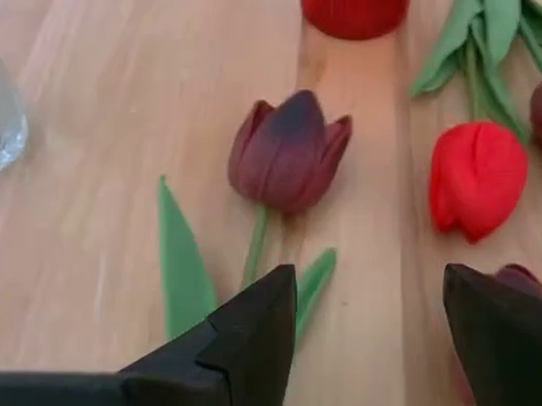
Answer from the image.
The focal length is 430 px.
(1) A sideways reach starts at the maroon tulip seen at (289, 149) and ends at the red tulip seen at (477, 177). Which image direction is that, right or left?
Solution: right
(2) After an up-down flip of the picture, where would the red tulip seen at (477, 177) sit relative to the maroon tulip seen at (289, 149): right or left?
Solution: right
